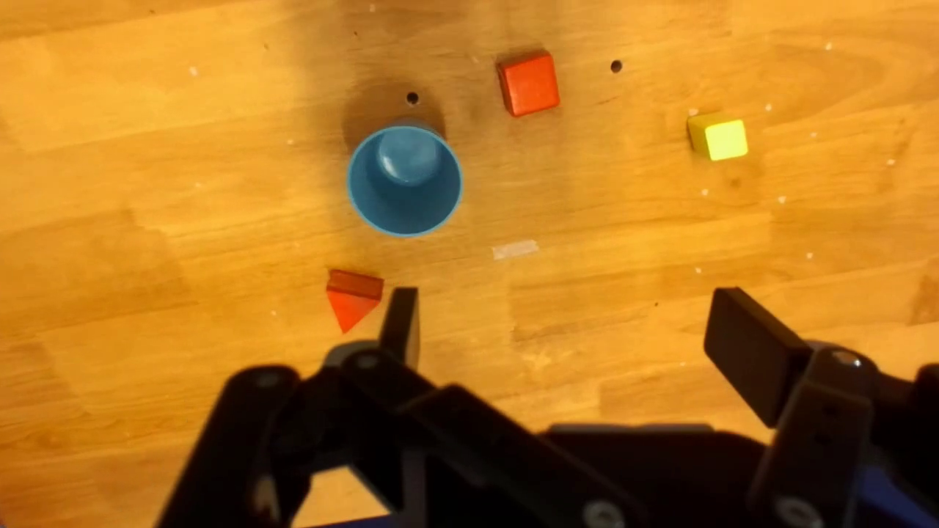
How about the red block located at column 532, row 84, does it exceed 0.9 in across?
yes
Looking at this photo, what's the depth of the blue cup (inches)?
18.5
Can you see whether the red block located at column 532, row 84 or the red wedge is farther from the camera?
red wedge
Looking at this photo, what's the depth of the yellow block located at column 725, row 139 (inches)?
17.5
